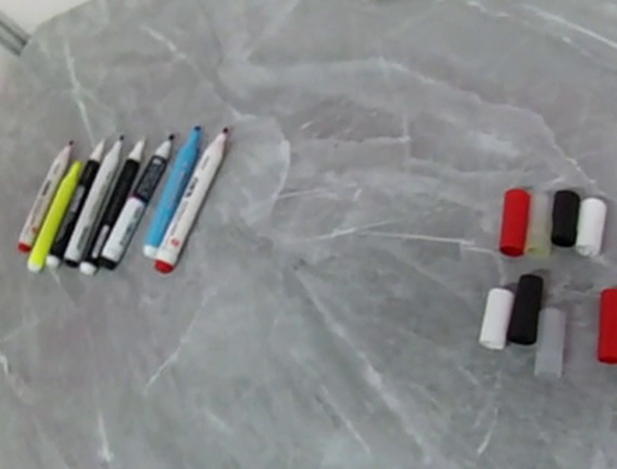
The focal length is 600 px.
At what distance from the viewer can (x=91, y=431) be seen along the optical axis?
1.415ft

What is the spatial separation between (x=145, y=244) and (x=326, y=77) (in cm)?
19.9

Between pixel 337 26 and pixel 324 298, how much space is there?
25.2 cm

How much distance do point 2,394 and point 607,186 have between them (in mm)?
536

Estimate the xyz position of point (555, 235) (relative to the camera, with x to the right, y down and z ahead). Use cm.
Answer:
(14.1, -0.2, 32.2)

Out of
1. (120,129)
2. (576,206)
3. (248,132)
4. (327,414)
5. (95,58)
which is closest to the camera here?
(576,206)

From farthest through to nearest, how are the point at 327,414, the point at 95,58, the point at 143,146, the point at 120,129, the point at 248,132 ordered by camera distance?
1. the point at 95,58
2. the point at 120,129
3. the point at 143,146
4. the point at 248,132
5. the point at 327,414

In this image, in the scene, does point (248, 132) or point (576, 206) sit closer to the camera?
point (576, 206)

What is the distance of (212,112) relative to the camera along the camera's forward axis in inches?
20.69

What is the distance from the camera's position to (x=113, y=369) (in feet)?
1.468

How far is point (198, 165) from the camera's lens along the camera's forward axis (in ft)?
1.574

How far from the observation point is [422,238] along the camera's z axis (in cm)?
37.5

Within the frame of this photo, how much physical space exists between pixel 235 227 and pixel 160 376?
0.406ft

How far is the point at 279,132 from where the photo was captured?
475mm

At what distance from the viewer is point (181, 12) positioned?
25.16 inches

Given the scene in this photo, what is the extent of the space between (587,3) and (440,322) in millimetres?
277

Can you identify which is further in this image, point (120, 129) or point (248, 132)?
point (120, 129)

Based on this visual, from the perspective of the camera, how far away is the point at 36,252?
1.781 feet

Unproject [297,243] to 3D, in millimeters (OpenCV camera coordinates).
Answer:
(-7, 6, 419)

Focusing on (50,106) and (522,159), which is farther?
(50,106)

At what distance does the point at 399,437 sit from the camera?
12.79 inches

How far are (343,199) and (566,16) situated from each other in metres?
0.226

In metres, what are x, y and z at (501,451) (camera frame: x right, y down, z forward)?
(0.105, 0.113, 0.295)
